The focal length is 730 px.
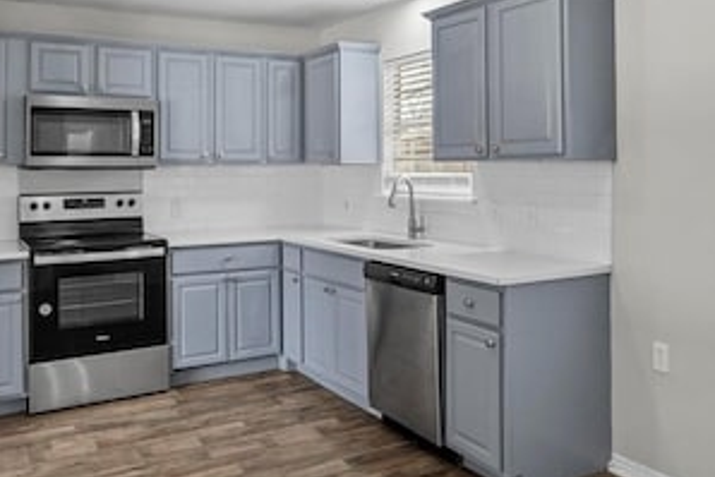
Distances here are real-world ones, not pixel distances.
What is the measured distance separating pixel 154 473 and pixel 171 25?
3096 mm

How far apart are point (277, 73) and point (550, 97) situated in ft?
8.36

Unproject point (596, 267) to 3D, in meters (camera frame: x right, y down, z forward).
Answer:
(1.06, 0.11, 3.32)

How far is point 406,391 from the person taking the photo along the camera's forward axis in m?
3.68

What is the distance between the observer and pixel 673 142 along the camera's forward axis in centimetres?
300

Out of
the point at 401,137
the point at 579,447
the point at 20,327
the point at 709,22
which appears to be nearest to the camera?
the point at 709,22

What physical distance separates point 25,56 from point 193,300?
180 centimetres

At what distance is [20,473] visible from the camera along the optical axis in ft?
11.1

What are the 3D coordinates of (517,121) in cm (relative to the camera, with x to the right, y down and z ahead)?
(73, -55, 333)

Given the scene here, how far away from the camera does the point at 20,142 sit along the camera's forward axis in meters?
4.29

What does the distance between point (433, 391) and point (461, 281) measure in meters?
0.57

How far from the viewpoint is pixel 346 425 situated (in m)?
3.98

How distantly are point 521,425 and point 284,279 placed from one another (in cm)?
215

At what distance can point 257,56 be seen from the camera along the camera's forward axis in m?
5.08

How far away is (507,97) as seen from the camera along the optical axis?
11.0ft

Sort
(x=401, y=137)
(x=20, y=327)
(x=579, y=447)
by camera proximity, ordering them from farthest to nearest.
(x=401, y=137)
(x=20, y=327)
(x=579, y=447)

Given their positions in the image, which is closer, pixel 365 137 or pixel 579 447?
pixel 579 447

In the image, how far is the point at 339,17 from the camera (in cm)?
520

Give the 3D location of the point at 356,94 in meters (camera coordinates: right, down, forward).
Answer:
(-0.01, -0.98, 4.84)

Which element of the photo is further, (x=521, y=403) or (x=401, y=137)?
(x=401, y=137)

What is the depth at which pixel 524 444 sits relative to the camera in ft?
10.3

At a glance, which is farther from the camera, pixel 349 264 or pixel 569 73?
pixel 349 264

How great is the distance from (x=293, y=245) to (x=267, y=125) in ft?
3.23
